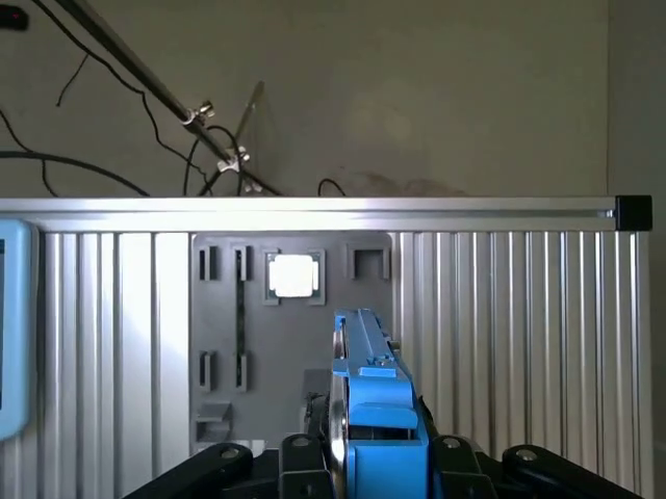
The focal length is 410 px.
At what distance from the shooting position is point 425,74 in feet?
4.256

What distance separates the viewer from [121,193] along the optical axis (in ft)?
4.111

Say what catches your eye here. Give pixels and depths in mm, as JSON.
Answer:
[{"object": "disk", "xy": [370, 378], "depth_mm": 110}]

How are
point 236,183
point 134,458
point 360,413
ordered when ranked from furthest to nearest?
point 236,183 → point 134,458 → point 360,413

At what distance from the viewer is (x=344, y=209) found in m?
0.439

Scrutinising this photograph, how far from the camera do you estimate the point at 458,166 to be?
1292mm

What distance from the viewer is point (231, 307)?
0.425 meters

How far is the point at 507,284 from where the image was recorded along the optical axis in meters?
0.447

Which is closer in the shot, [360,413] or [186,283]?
[360,413]

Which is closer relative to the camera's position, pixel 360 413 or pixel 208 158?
pixel 360 413

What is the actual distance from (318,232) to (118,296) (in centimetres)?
22.6

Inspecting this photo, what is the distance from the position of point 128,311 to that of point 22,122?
1209mm

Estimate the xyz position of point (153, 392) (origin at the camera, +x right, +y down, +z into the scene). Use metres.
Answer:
(-0.191, 0.148, 0.436)

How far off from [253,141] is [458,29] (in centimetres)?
75.2

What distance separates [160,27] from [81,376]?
1.222m

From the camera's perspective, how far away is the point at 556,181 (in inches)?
51.04

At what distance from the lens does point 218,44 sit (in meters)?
1.274

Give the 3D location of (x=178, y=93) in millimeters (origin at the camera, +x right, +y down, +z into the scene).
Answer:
(-478, -502, 1265)
